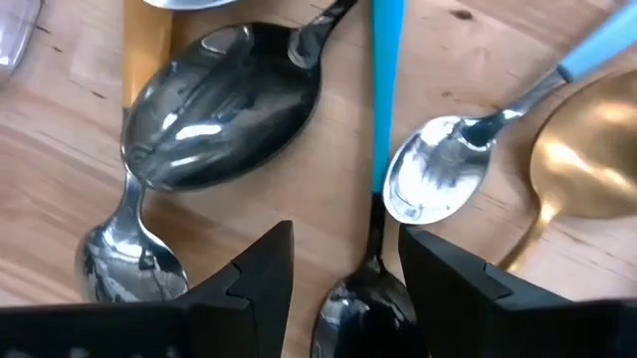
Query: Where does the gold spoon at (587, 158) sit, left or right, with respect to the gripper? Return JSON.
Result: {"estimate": "right"}
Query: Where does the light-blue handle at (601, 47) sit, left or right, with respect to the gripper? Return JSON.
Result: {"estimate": "right"}
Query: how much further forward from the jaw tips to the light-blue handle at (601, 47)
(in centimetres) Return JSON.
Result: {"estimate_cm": 1.3}
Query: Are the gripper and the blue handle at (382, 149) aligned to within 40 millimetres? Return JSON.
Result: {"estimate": true}
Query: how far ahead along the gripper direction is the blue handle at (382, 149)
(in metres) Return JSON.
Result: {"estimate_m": 0.012}
